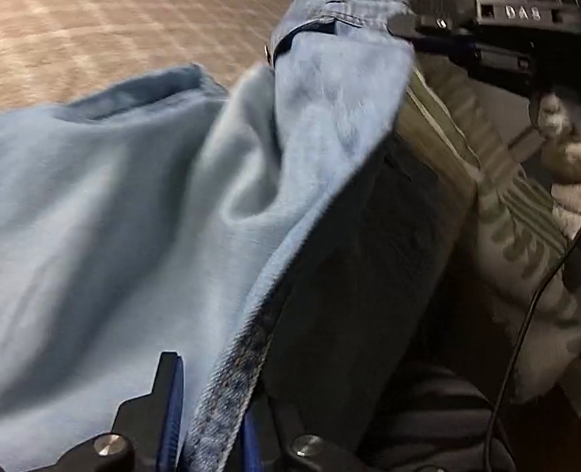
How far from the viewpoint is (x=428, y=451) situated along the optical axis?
0.193 metres

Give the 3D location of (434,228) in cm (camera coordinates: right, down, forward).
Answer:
(13.3, -0.8, 36.3)

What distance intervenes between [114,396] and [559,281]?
28.54 inches

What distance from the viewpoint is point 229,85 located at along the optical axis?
309 millimetres

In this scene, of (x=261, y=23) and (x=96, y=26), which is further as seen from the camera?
(x=261, y=23)

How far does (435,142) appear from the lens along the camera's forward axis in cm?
58.5

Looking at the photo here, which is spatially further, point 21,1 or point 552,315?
point 552,315

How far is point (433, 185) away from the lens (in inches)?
15.71

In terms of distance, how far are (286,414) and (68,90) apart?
8.44 inches

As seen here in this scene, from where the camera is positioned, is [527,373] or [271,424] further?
[527,373]

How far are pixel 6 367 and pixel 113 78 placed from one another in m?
0.195

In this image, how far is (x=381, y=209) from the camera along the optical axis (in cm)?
31.7

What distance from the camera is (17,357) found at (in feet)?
0.360

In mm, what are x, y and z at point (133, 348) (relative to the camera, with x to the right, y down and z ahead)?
(-56, 41, 138)

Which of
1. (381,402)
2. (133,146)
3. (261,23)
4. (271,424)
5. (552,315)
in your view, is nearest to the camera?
(271,424)

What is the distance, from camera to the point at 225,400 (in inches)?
3.71

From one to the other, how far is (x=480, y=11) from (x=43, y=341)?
31.8cm

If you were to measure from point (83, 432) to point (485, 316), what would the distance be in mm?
749

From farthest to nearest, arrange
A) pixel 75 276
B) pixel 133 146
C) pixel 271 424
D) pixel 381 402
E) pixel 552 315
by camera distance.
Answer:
pixel 552 315, pixel 381 402, pixel 133 146, pixel 75 276, pixel 271 424

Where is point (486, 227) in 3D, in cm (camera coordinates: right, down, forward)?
(33.0, -1.8, 63.3)

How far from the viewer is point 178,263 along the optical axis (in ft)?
0.544

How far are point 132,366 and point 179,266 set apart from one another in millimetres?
48

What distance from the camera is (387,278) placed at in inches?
10.83
